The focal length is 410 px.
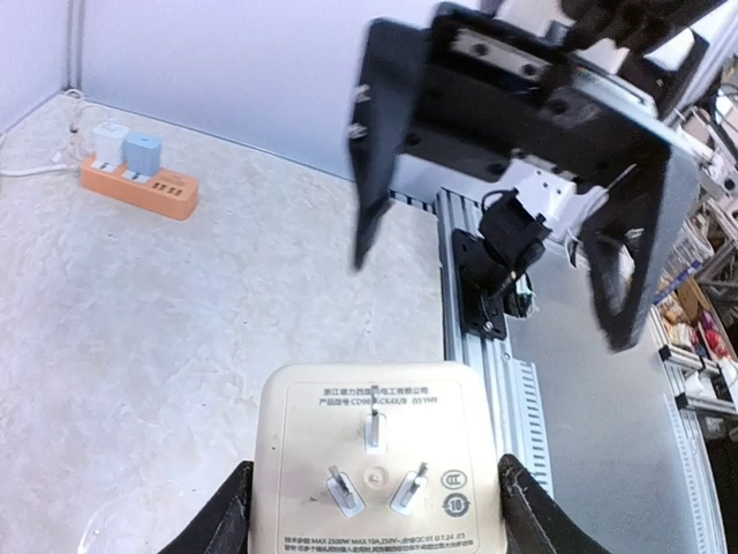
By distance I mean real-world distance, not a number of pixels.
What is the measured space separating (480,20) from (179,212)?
416 mm

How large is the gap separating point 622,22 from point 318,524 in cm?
14.9

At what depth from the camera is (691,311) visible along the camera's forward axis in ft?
8.378

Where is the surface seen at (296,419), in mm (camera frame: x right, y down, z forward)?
(-17, 32, 88)

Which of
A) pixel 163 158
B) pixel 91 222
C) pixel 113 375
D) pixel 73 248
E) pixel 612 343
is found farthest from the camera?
pixel 163 158

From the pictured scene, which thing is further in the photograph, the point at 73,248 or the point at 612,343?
the point at 73,248

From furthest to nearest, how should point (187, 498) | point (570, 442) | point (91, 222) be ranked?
point (570, 442)
point (91, 222)
point (187, 498)

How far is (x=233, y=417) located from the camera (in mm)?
333

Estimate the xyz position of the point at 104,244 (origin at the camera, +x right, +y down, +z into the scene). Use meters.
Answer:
(-0.296, -0.037, 0.387)

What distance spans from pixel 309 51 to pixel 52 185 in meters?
0.414

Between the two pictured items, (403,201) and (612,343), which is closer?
(612,343)

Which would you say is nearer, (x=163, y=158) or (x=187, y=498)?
(x=187, y=498)

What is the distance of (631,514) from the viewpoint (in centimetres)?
40.5

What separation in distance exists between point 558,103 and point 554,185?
0.332m

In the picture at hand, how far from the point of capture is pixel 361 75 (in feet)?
0.405

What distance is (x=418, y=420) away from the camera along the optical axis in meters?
0.088

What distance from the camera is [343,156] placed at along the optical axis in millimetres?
682

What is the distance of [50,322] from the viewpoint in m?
0.307

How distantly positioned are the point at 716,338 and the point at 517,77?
9.042ft

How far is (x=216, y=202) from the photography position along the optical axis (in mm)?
493

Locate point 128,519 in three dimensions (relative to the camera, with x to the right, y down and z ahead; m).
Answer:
(-0.188, 0.188, 0.239)

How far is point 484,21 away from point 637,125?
0.068 metres

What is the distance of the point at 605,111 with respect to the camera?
0.400 feet
